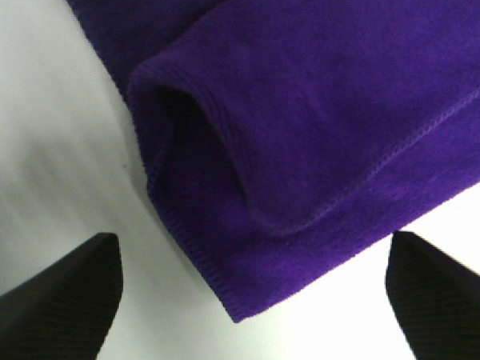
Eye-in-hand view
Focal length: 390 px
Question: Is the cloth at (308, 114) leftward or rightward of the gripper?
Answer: right

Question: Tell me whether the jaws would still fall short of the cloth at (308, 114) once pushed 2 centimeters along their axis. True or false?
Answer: true

